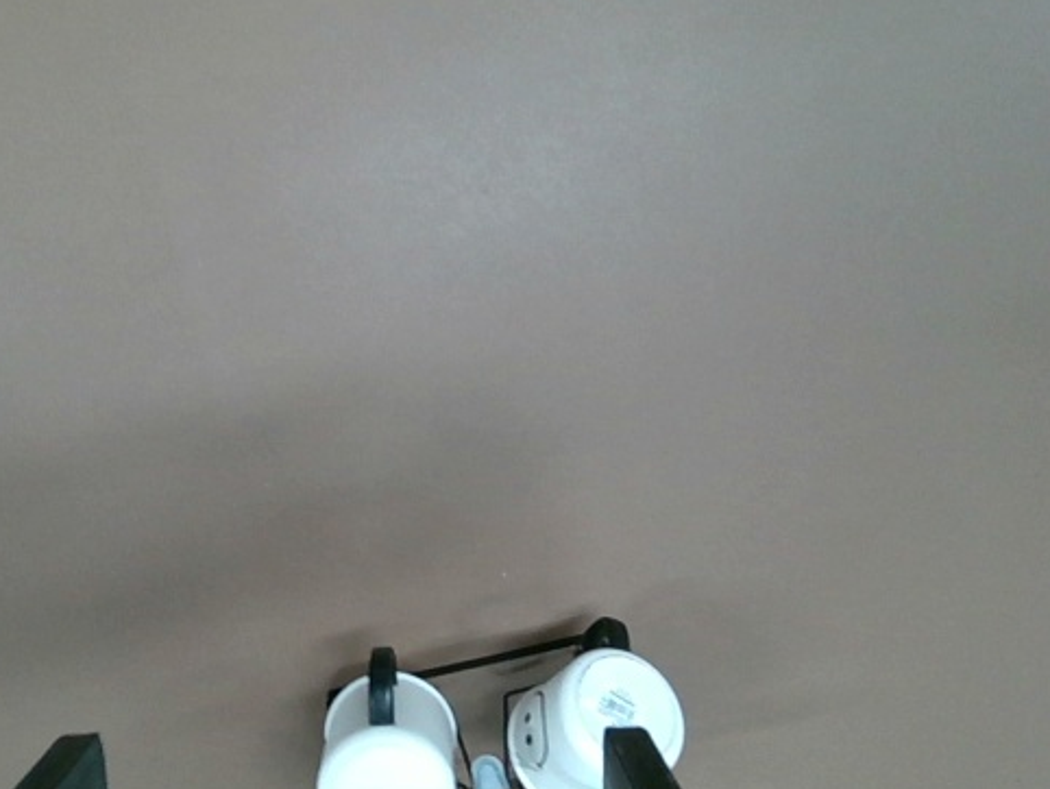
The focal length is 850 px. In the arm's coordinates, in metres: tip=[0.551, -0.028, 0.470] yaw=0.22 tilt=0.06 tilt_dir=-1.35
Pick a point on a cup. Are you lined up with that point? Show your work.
Cup: pixel (386, 783)
Where the gripper would land: (391, 404)
Error right in the picture ≈ -0.004 m
Error up in the picture ≈ -0.212 m
Picture right, in the arm's axes = (cos(yaw), sin(yaw)) = (cos(0.22), sin(0.22)) = (0.976, 0.218)
Picture up, in the arm's axes = (-sin(yaw), cos(yaw)) = (-0.218, 0.976)
Move = error right × picture right + error up × picture up = -0.004 × (0.976, 0.218) + (-0.212) × (-0.218, 0.976) = (0.042, -0.208) m
Target = tip + move = (0.551, -0.028) + (0.042, -0.208) = (0.593, -0.236) m
Distance to move = √(0.042² + (-0.208)²) = 0.212 m
Lined up (within 0.02 m)? 0.212 ≥ 0.02, so no
